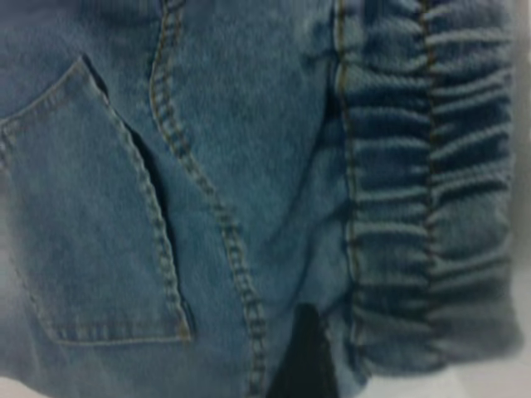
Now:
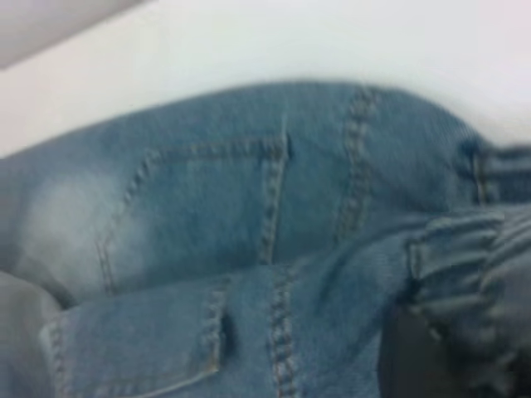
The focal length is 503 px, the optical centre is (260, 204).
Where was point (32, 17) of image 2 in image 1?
out of view
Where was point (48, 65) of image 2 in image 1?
out of view
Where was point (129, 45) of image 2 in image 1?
out of view
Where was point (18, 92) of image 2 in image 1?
out of view
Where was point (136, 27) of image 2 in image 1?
out of view
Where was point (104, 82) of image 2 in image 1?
out of view
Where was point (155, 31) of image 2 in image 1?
out of view
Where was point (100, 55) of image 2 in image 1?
out of view
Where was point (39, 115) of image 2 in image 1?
out of view
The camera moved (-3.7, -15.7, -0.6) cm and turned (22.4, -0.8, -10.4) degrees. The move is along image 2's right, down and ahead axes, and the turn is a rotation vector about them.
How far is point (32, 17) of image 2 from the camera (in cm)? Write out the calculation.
In image 1: out of view, so can't triangulate
Depth by eye ≈ 43.5 cm
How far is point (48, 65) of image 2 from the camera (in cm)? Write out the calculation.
In image 1: out of view, so can't triangulate
Depth by eye ≈ 44.1 cm
